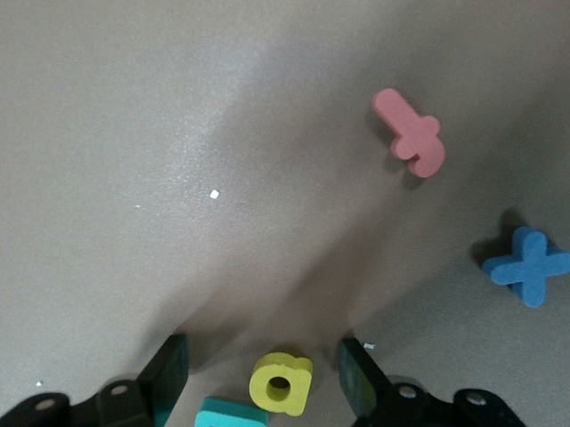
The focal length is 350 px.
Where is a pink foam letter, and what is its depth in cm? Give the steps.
Pixel: (409, 134)
Edge pixels: (395, 90), (431, 176)
Apparent span = sqrt((431 - 395)^2 + (176 - 90)^2) = 93 px
Physical span ≈ 3.2 cm
Depth = focal length * physical span / apparent span = 350 * 3.2 / 93 = 12.0 cm
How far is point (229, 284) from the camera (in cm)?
14.0
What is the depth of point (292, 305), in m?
0.14
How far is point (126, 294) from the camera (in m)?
0.14
